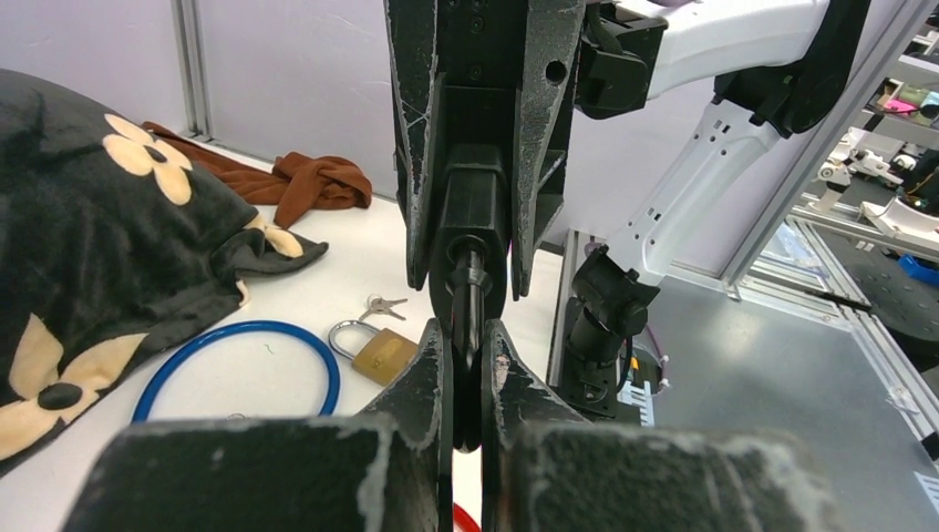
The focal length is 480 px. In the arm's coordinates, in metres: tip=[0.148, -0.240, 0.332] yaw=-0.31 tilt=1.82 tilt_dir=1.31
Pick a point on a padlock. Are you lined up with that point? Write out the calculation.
Padlock: pixel (382, 359)
Where the gripper would land, going straight down: (470, 327)
Offset right in the image: about -0.045 m
Offset up in the image: about 0.258 m, ignoring height (the point only appears below the landing spot because of the viewpoint)
Image right, in the arm's axes = (cos(yaw), sin(yaw)) = (cos(-0.31), sin(-0.31)) = (0.952, -0.305)
Image up, in the arm's axes = (-sin(yaw), cos(yaw)) = (0.305, 0.952)
Move = offset right * image right + offset up * image up = -0.045 * (0.952, -0.305) + 0.258 * (0.305, 0.952) = (0.036, 0.259) m
New position = tip + move = (0.148, -0.240) + (0.036, 0.259) = (0.184, 0.019) m
Length of the move = sqrt(0.036^2 + 0.259^2) = 0.261 m
Lined up (within 0.02 m)? 0.261 >= 0.02, so no
